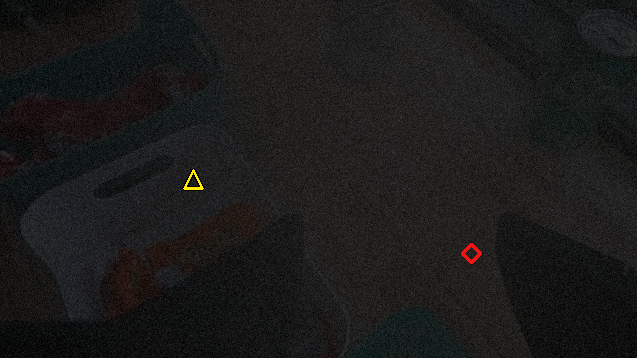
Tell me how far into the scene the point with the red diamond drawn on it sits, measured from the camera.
344 mm
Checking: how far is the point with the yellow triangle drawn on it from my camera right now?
356 mm
